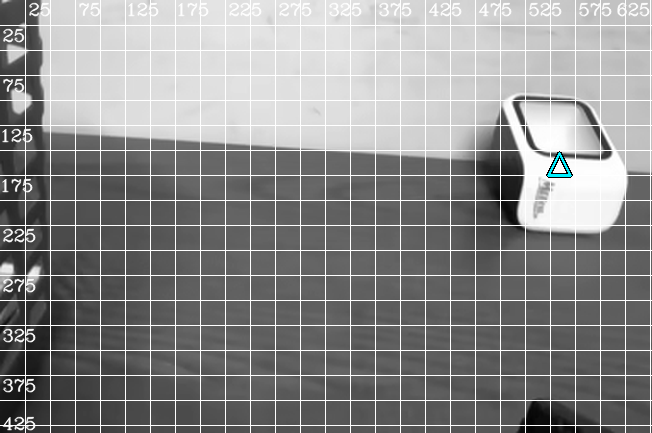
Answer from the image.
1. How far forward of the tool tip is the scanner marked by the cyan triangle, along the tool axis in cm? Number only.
36.0
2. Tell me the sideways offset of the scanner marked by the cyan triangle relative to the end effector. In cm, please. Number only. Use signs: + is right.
25.5
